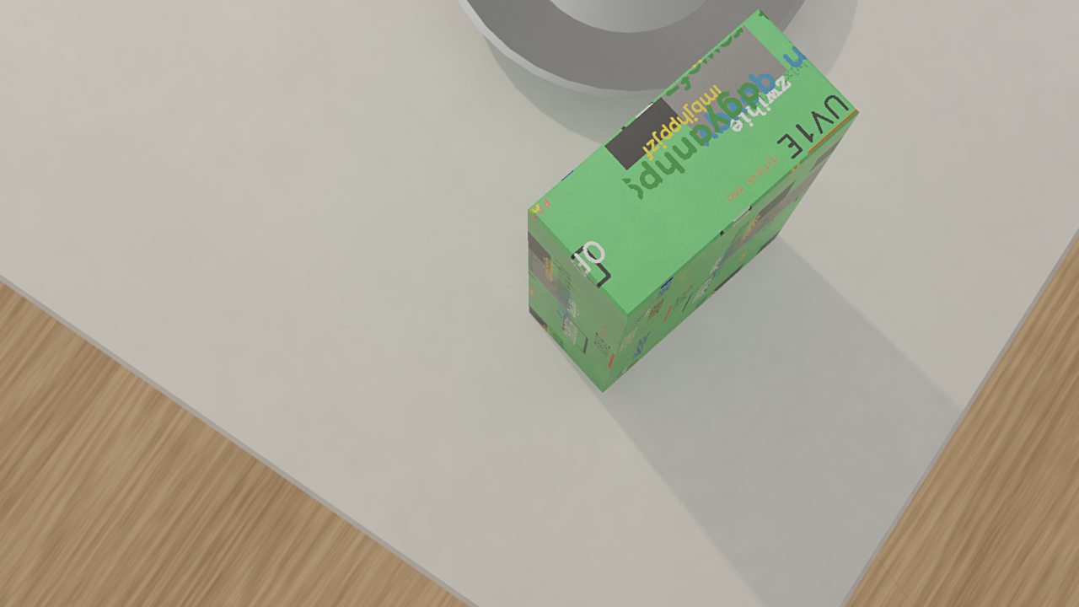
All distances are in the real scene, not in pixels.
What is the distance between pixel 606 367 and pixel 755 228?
73 mm

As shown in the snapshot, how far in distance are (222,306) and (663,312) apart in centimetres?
18.5

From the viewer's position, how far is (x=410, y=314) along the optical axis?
1.987ft

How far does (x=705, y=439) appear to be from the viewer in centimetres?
59.7

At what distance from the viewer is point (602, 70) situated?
60.6 cm

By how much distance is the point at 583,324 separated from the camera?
516 mm

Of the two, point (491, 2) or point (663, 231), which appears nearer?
point (663, 231)

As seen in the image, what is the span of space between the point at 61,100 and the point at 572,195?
26.4 cm

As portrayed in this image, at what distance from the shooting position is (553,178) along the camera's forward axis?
61.6 cm

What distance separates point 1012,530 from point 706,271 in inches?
30.39

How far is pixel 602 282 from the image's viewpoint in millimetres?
443

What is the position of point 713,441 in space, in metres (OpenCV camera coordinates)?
(0.065, 0.051, 0.597)

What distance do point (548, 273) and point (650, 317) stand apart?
0.035 m

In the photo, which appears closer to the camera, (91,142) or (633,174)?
(633,174)

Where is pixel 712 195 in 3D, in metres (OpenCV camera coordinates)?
(0.048, -0.030, 0.447)

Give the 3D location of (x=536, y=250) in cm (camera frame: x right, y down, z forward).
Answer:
(-0.1, -1.6, 48.6)

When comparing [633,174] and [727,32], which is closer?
[633,174]

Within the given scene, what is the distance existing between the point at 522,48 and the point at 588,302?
0.161 meters

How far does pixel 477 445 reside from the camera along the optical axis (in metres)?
0.597

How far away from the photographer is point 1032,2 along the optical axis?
62.9cm

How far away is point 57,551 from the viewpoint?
1.190 meters
